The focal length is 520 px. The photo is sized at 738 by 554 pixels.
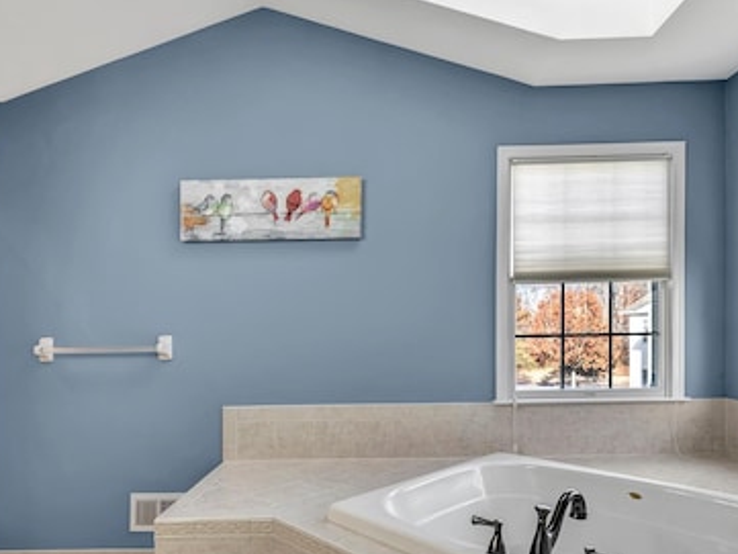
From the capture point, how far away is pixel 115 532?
233cm

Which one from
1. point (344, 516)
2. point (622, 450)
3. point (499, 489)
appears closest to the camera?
point (344, 516)

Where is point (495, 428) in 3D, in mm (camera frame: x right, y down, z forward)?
(593, 713, 2352)

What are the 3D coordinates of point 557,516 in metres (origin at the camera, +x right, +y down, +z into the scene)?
(0.56, 0.72, 1.49)

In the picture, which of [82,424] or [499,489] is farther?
[82,424]

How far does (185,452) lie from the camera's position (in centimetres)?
236

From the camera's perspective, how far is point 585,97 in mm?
2478

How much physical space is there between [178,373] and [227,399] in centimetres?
26

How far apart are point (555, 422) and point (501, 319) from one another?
0.53m

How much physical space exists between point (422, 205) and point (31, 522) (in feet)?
7.74

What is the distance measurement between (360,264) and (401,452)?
896mm

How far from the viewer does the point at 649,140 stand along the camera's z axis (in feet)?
8.05

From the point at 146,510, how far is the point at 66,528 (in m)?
0.39

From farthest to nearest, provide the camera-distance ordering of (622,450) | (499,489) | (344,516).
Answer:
(622,450) → (499,489) → (344,516)

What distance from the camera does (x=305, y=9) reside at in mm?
2421

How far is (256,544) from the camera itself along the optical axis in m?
1.62

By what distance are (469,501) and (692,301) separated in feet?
4.70

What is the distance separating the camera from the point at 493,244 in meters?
2.43

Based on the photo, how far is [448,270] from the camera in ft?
7.96

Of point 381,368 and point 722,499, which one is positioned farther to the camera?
point 381,368

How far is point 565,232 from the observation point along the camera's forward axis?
2.42m

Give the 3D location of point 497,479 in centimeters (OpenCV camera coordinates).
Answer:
(51, 81, 199)
